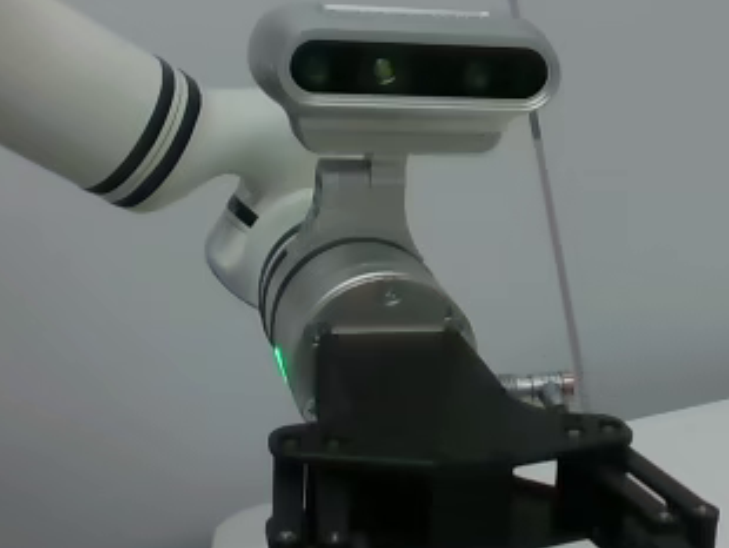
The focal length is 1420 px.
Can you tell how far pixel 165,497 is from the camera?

about 36.8 in

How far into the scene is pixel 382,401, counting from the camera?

about 16.2 in

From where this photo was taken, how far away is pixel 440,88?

about 17.3 in

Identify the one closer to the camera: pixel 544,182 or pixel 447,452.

pixel 447,452

